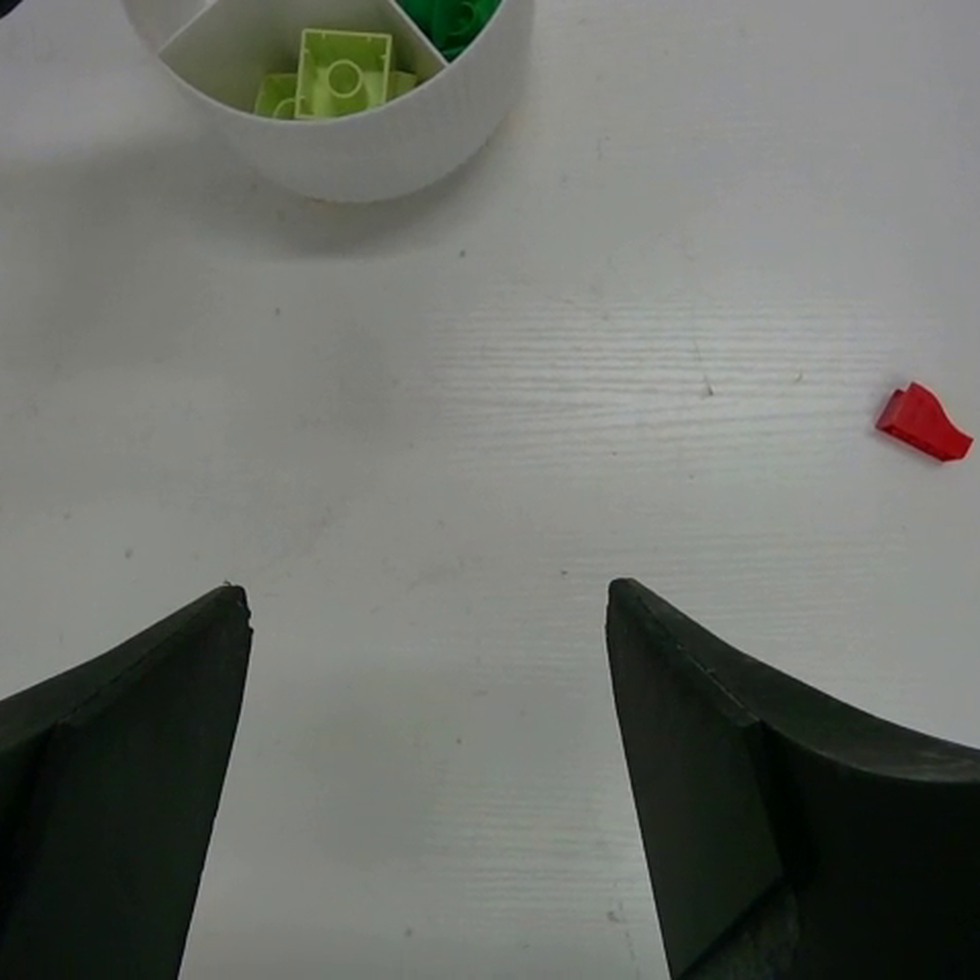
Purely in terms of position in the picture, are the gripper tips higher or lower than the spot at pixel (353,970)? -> Higher.
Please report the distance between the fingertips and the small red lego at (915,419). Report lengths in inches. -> About 10.5 in.
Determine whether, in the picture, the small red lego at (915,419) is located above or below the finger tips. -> Above.
